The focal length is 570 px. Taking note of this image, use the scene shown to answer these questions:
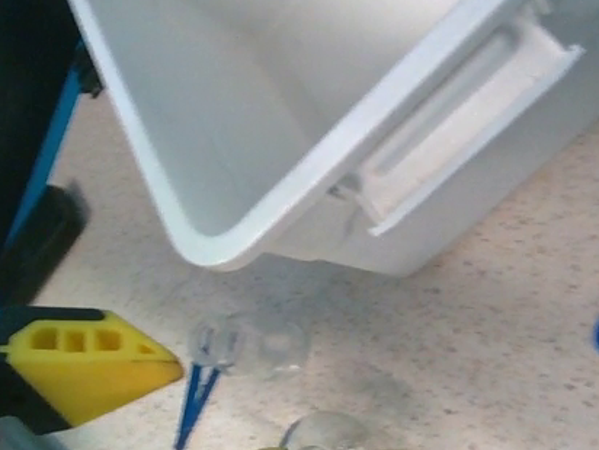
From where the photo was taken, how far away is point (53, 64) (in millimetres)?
737

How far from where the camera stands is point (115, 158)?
0.619 metres

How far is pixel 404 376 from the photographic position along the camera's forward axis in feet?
1.149

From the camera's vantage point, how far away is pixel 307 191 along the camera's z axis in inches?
8.33

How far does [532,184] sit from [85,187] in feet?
1.586

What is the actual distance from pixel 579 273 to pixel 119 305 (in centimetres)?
40.8

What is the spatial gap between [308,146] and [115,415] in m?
0.296

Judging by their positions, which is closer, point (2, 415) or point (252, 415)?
point (2, 415)

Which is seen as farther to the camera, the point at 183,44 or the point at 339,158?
the point at 183,44

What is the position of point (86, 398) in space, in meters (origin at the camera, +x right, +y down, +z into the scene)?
(-0.086, 0.070, 0.228)

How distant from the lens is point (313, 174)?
0.694ft

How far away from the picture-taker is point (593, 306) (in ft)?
0.968

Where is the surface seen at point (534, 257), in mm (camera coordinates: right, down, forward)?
(136, 18, 322)

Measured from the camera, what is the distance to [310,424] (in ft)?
1.169

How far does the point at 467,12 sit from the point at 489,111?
3.9 cm

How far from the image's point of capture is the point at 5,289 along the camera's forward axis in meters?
0.644

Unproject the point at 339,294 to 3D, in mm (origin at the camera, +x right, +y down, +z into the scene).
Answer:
(28, 49, 398)

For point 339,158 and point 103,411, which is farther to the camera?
point 103,411

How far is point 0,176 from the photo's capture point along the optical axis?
0.722 m

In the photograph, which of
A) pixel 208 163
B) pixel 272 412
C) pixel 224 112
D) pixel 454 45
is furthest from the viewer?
pixel 272 412

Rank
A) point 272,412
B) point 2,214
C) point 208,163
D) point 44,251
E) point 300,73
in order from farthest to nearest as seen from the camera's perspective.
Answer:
point 2,214
point 44,251
point 300,73
point 272,412
point 208,163

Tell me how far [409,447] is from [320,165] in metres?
0.209

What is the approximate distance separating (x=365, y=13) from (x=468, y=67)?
0.881 ft
